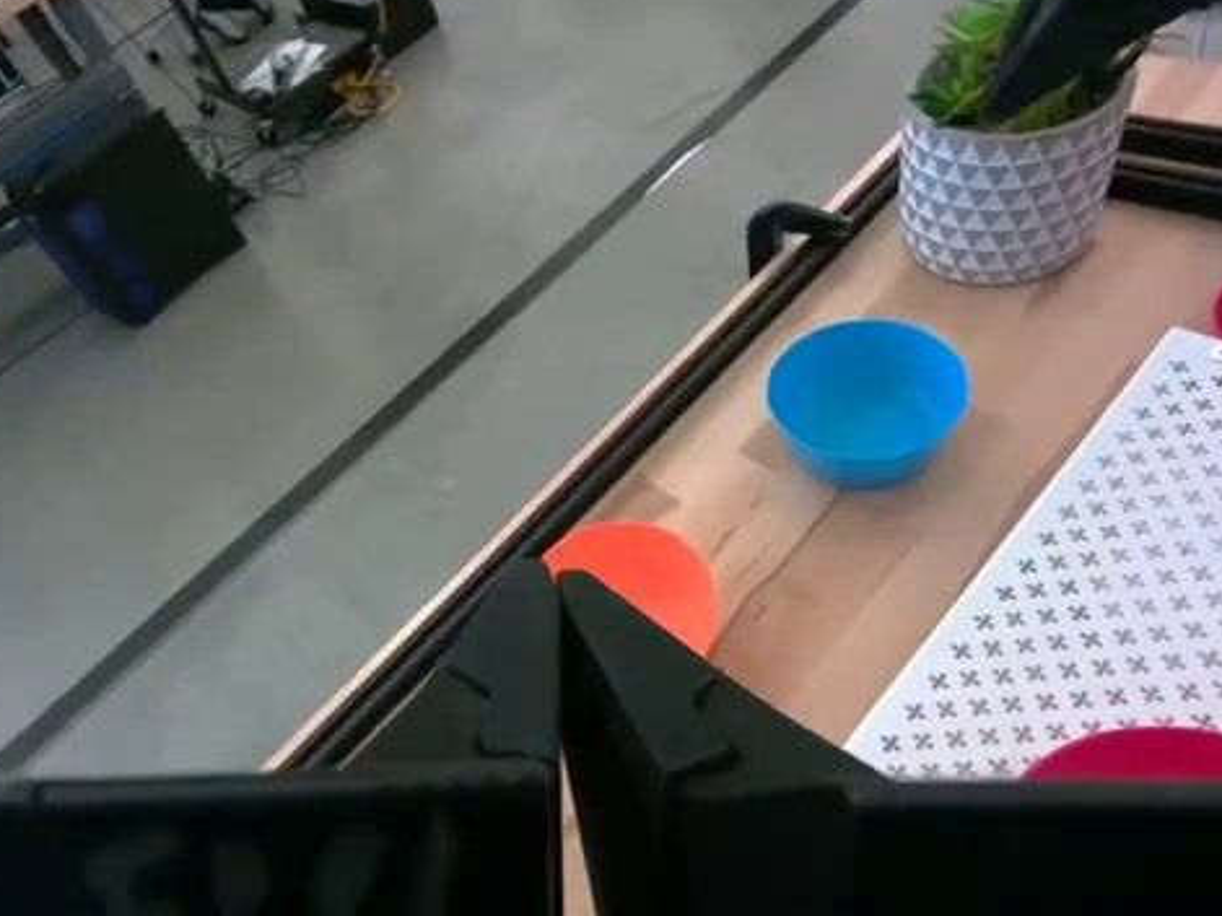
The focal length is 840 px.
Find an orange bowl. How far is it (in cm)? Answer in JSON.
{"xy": [639, 556], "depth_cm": 51.8}
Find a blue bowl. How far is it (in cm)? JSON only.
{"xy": [870, 380], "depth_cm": 57.5}
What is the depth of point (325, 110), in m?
3.08
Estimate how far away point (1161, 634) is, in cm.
30.9
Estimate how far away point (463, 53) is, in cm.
311.5
